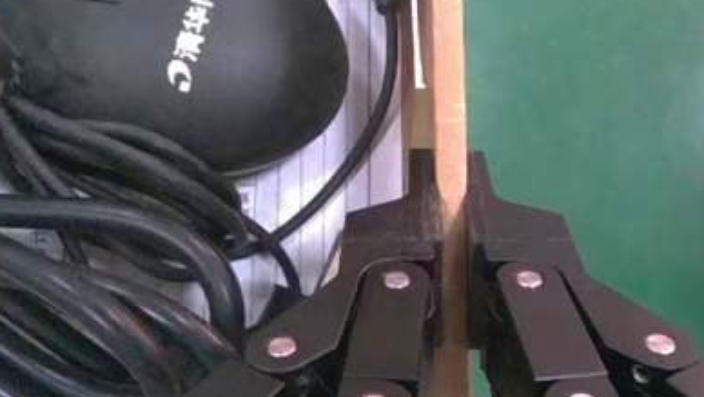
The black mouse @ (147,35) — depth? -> The depth is 20.1 cm.
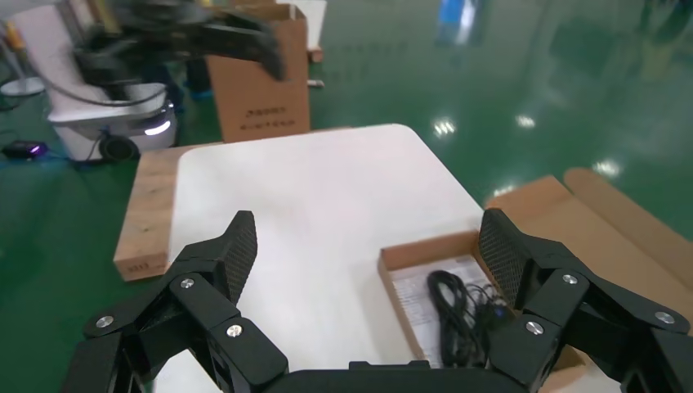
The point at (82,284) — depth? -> The depth is 144.0 cm.
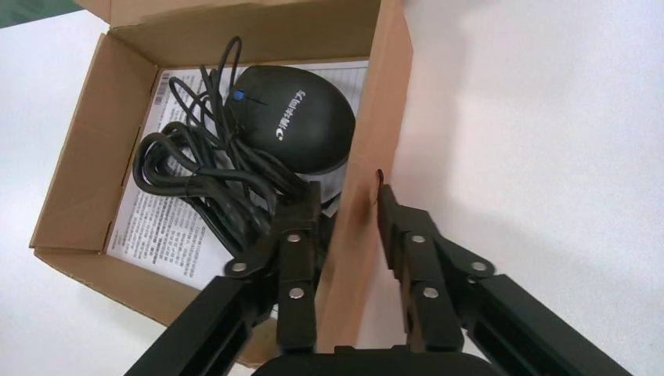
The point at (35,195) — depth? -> The depth is 35.6 cm.
